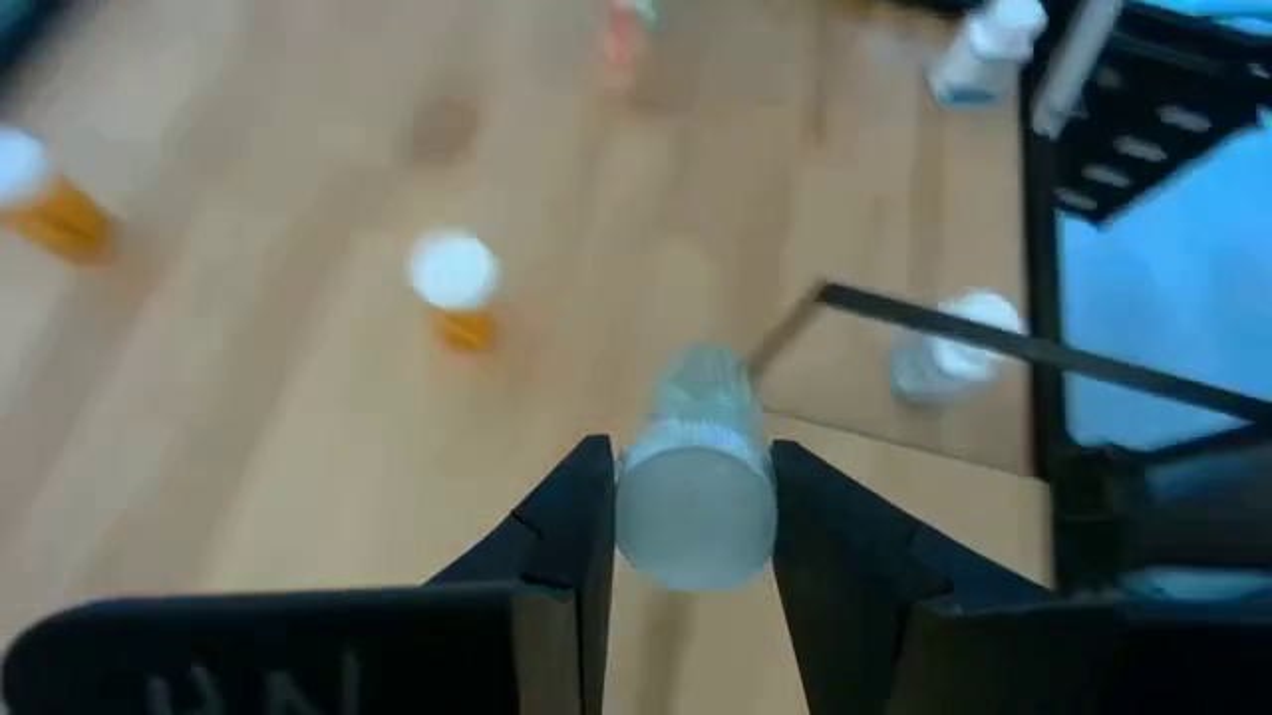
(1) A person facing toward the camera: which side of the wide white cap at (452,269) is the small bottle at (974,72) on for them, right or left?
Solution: left
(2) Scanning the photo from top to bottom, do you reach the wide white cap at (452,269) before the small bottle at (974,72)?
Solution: no
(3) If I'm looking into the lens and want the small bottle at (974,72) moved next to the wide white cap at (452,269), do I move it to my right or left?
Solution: right
